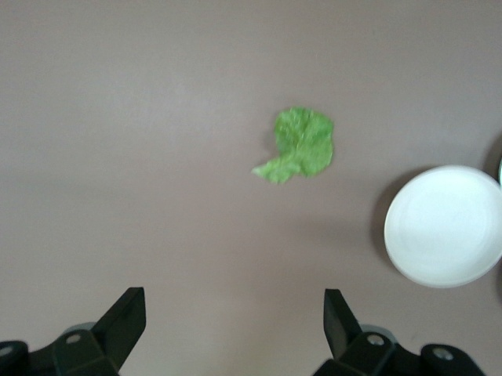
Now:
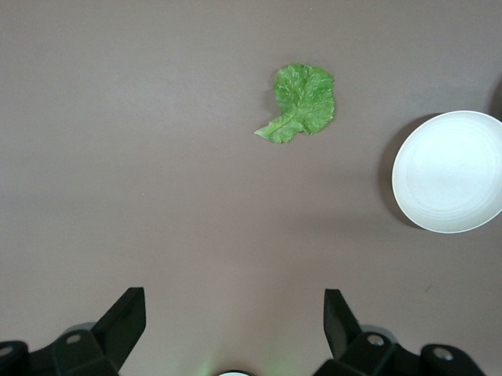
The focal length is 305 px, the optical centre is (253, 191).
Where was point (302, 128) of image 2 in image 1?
[299, 170]
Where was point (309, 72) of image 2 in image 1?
[310, 117]
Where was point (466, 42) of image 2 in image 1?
[464, 101]
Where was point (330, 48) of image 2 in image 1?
[332, 95]
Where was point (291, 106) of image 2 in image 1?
[290, 149]
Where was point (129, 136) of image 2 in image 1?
[127, 163]
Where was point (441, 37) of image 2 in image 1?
[440, 95]
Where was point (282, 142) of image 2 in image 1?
[279, 182]
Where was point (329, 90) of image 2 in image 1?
[328, 135]
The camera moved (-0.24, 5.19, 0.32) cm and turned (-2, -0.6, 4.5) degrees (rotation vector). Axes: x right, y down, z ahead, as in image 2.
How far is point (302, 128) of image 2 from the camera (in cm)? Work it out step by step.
Same point in image 1: (299, 170)
Lens distortion: small
With the camera's turn undone = (299, 170) rotated by (2, 0.6, -4.5) degrees = (300, 156)
Parallax in y = 156 − 128 = 28 px
Pixels from centre = 156 − 191 = -35 px
Depth = (focal length × move down − pixels from centre × move ahead) / parallax = (305 × 5.19 − (-35) × 0.32) / 28 = (1582.95 − (-11.2)) / 28 = 1594.15 / 28 = 56.9 cm
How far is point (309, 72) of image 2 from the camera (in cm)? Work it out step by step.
Same point in image 1: (310, 117)
Lens distortion: small
With the camera's turn undone = (310, 117) rotated by (2, 0.6, -4.5) degrees = (307, 101)
Parallax in y = 101 − 72 = 29 px
Pixels from centre = 101 − 191 = -90 px
Depth = (focal length × move down − pixels from centre × move ahead) / parallax = (305 × 5.19 − (-90) × 0.32) / 29 = (1582.95 − (-28.8)) / 29 = 1611.75 / 29 = 55.6 cm
